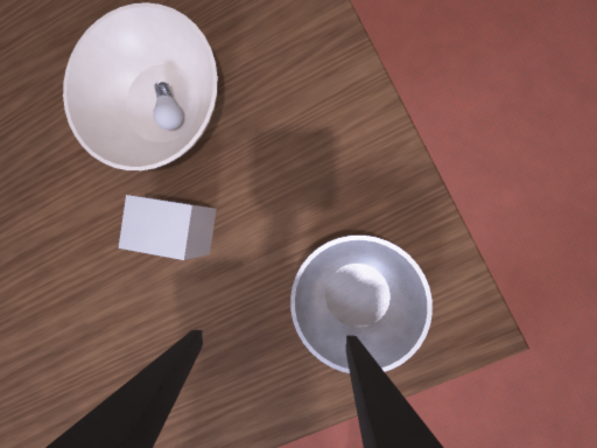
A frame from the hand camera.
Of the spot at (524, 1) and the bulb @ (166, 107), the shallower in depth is the bulb @ (166, 107).
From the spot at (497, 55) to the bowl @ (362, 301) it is 34 inches.
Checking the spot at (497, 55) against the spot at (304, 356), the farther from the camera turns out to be the spot at (497, 55).
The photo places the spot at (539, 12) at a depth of 31 inches.
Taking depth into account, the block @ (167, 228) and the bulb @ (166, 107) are 4 inches apart.
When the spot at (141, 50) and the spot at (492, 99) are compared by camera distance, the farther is the spot at (492, 99).
